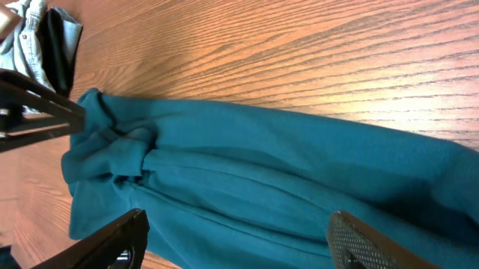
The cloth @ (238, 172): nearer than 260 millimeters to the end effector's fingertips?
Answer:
yes
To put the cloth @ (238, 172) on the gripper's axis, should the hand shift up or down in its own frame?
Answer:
down
